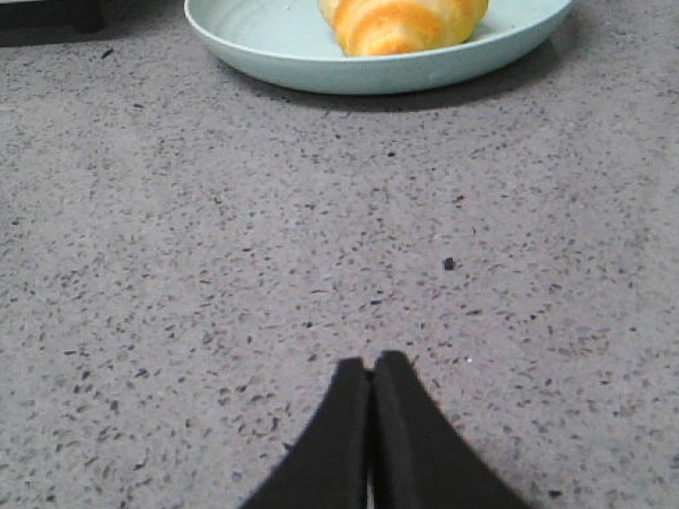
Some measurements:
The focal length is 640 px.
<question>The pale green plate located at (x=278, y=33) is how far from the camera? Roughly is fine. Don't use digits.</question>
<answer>fourteen inches</answer>
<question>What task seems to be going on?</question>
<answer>Probably reaching for food</answer>
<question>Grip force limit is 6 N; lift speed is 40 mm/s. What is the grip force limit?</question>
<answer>6 N</answer>
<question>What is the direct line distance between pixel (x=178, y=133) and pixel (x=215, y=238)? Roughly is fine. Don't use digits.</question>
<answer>three inches</answer>
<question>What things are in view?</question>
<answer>Pale green plate, golden striped bread, speckled surface, dark gripper</answer>
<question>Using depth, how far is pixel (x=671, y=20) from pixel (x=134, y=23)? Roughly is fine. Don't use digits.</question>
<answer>twelve inches</answer>
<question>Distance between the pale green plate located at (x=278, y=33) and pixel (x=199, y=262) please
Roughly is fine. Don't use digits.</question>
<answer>seven inches</answer>
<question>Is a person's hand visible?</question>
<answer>No</answer>
